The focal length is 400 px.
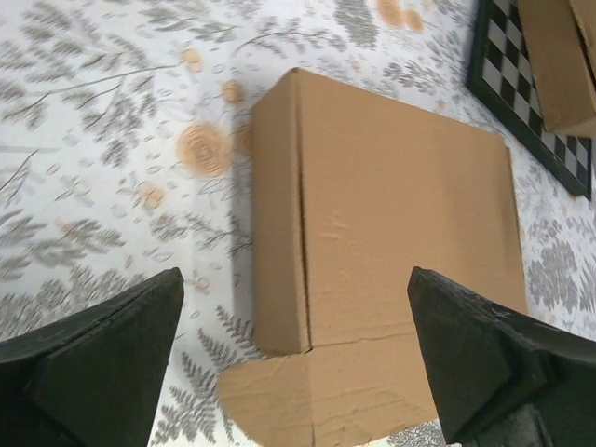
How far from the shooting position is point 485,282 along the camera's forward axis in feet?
1.120

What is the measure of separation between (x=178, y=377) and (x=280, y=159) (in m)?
0.154

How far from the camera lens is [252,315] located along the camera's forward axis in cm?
28.6

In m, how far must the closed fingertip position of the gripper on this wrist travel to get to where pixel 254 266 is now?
0.144

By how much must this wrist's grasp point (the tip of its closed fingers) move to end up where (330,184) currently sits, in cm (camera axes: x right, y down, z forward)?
(2.1, -4.6, 11.4)

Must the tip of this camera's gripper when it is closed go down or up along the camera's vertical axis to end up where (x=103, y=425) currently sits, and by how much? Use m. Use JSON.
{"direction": "down", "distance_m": 0.026}

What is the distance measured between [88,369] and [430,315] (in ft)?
0.316

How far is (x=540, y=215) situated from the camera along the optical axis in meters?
0.557

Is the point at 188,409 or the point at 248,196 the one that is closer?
the point at 188,409

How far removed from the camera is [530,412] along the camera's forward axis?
7.1 cm

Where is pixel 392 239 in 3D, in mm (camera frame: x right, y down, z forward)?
(68, 12, 286)

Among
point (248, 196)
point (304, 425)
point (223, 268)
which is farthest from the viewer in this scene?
point (248, 196)

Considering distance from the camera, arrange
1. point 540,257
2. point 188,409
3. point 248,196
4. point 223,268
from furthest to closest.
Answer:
point 540,257 → point 248,196 → point 223,268 → point 188,409

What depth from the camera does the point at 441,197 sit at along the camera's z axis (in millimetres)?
327

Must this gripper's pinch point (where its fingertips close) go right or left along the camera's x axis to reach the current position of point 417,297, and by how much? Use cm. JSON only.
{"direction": "right", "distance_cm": 4.3}

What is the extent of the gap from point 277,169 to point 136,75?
0.369 ft

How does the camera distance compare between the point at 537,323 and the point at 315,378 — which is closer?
the point at 537,323

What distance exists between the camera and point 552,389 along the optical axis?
0.065 m

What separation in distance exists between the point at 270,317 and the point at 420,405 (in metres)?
0.121

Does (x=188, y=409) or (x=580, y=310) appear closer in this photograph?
(x=188, y=409)

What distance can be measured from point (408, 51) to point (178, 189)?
316 mm

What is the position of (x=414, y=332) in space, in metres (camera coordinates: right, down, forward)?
(0.083, 0.078, 0.283)

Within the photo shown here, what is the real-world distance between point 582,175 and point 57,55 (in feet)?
2.286

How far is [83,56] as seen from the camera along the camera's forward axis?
9.87 inches

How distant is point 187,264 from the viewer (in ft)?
0.871

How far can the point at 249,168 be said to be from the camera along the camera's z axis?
0.997 ft

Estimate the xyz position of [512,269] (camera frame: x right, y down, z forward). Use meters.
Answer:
(0.200, 0.043, 0.369)
